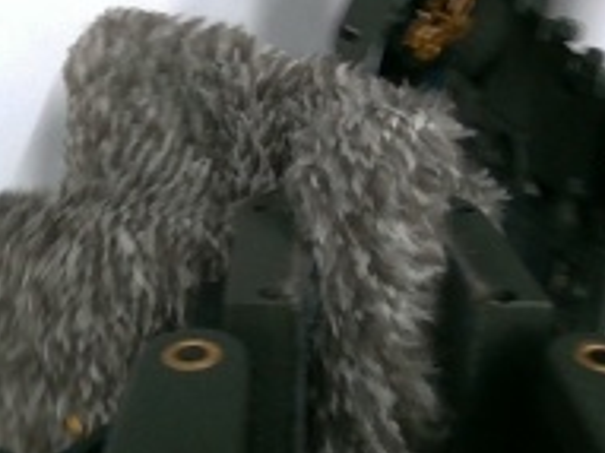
Between the surface at <508, 280> and the surface at <464, 106>, the one that lies farther from the camera is the surface at <464, 106>.
The depth of the surface at <292, 378> is 75 millimeters.
From the viewpoint of this photo, the surface at <394, 182> is 86 millimeters away.
The camera sees the surface at <163, 93> at a depth of 106 millimeters.
From where the picture was taken, the surface at <39, 248> is about 98 millimeters away.
Relative to the camera, the surface at <213, 178> sits at a depth of 100 millimeters.
